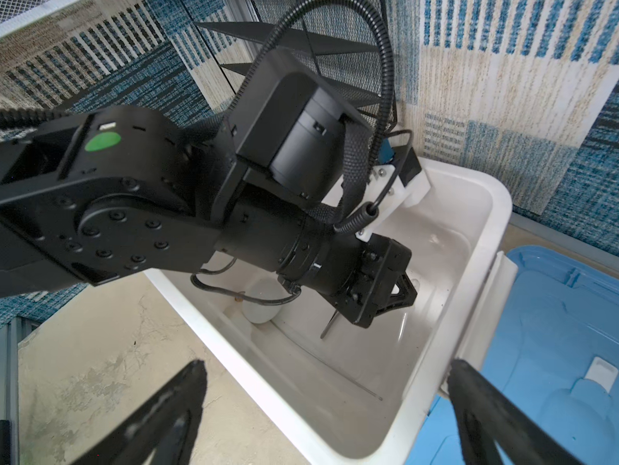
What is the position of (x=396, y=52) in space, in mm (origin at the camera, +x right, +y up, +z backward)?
(131, 250, -378)

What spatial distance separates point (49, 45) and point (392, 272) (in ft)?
2.068

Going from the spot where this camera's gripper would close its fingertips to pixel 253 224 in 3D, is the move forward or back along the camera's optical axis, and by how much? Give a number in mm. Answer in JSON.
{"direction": "forward", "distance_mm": 63}

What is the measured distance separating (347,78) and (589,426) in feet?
1.771

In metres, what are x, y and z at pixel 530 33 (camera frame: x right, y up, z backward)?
(0.228, 0.192, -0.250)

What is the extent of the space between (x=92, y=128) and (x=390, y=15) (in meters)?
0.387

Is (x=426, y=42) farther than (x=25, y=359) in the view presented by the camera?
No

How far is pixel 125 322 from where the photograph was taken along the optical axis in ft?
1.609

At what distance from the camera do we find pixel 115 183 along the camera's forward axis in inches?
4.35

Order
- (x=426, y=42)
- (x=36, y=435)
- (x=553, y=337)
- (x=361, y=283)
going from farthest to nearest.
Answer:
(x=36, y=435)
(x=426, y=42)
(x=553, y=337)
(x=361, y=283)

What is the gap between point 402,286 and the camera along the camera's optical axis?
0.257m

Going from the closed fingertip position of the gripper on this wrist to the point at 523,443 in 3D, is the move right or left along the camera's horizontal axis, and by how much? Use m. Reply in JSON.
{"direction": "right", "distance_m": 0.044}

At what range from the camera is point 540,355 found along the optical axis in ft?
0.875

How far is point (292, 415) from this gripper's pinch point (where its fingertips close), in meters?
0.093

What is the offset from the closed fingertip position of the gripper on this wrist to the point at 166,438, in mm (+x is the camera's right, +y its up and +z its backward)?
(-47, -6, 16)

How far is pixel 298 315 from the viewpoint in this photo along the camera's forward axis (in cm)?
38.2

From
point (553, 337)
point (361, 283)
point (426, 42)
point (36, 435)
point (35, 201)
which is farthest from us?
point (36, 435)

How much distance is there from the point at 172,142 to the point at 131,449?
0.383 feet

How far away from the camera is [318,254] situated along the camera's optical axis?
188 mm

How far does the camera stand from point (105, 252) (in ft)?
0.418

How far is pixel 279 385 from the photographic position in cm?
20.3

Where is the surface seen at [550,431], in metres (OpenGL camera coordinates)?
(0.230, -0.177, -0.235)

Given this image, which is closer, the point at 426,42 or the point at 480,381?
the point at 480,381

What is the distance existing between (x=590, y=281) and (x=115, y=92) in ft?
2.626

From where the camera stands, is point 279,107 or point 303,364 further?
point 303,364

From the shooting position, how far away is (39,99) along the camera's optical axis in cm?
47.3

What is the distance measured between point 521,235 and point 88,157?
1.485 ft
